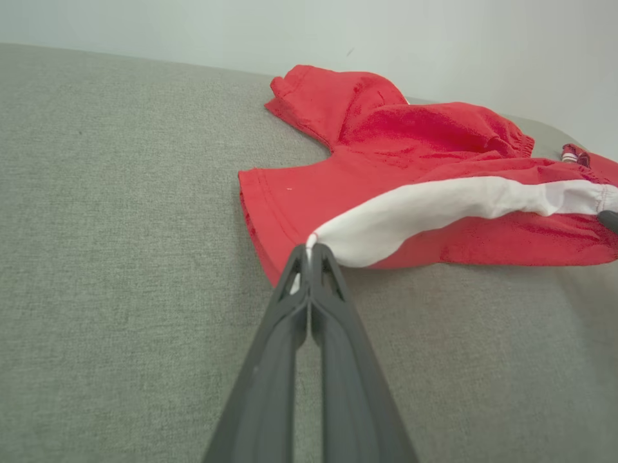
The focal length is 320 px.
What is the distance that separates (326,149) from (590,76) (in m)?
0.793

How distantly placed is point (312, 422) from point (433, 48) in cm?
63.0

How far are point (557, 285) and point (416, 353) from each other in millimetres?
165

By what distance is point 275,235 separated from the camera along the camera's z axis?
6.86 inches

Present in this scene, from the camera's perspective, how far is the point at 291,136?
27.9 centimetres

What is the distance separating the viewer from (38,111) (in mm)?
223

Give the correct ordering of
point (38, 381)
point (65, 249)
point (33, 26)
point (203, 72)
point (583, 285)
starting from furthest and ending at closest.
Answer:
point (33, 26) → point (203, 72) → point (583, 285) → point (65, 249) → point (38, 381)

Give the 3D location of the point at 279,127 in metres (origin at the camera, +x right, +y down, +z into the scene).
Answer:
(-0.027, -0.095, 0.284)

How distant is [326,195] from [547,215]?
15.8cm

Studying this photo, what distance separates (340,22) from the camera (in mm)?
489

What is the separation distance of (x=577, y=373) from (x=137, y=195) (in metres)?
0.320

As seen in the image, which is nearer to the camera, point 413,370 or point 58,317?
point 58,317

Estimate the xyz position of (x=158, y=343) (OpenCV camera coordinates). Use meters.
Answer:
(-0.073, 0.054, 0.151)

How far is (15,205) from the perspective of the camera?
17.1 centimetres

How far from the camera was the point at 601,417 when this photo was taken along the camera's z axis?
0.200 metres

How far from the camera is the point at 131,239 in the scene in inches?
6.99

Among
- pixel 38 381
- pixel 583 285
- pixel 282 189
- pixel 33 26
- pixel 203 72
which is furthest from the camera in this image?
pixel 33 26

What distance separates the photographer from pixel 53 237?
16.6 cm

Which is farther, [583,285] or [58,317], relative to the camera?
[583,285]

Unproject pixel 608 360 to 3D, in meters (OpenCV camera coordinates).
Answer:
(0.225, 0.097, 0.232)

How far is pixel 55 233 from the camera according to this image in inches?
6.58

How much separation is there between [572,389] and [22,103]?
44.8 centimetres
